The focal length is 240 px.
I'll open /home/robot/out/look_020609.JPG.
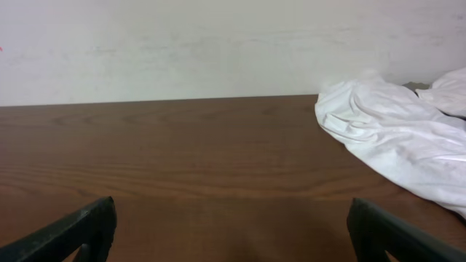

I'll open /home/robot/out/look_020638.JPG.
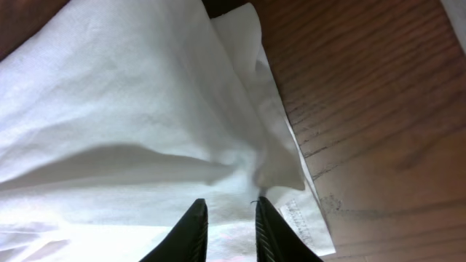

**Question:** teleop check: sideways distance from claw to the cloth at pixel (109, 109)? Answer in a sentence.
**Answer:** For the fingers to line up with the cloth at pixel (109, 109), the hand should shift 70 mm to the left.

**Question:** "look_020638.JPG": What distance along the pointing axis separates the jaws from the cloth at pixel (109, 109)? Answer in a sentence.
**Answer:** The along-axis distance from the fingertips to the cloth at pixel (109, 109) works out to 55 mm.

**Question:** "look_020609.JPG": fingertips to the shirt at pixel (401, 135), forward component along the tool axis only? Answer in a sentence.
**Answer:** In the gripper's forward direction, the gap from the tips to the shirt at pixel (401, 135) measures 260 mm.

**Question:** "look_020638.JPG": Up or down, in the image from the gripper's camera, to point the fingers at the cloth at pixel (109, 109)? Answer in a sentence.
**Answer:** In the camera picture, the vertical way to aim at the cloth at pixel (109, 109) is up.

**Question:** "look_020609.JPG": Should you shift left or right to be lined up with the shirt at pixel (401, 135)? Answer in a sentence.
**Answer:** With respect to the fingers, the shirt at pixel (401, 135) is located on the right.

